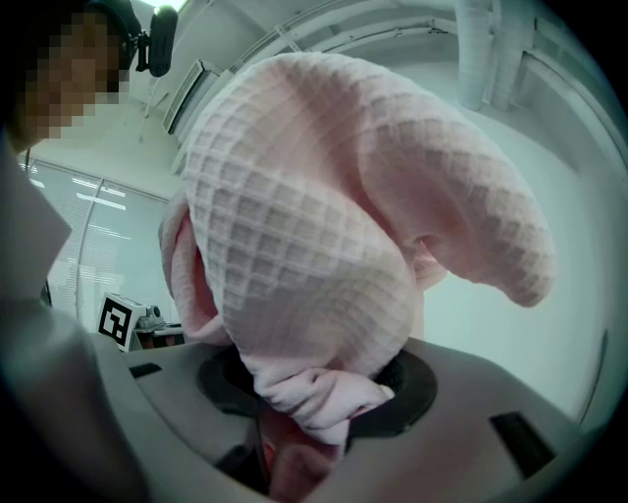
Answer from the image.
the surface at (439, 329) depth value:
361 millimeters
the surface at (438, 323) depth:
367 millimeters
estimated depth of the surface at (441, 338):
351 millimeters
the surface at (444, 317) z distance from camera:
365 millimeters
the surface at (445, 295) z distance from camera:
385 millimeters
the surface at (438, 293) / the surface at (439, 329) distance:
120 millimeters
distance camera to the surface at (438, 293):
400 millimeters
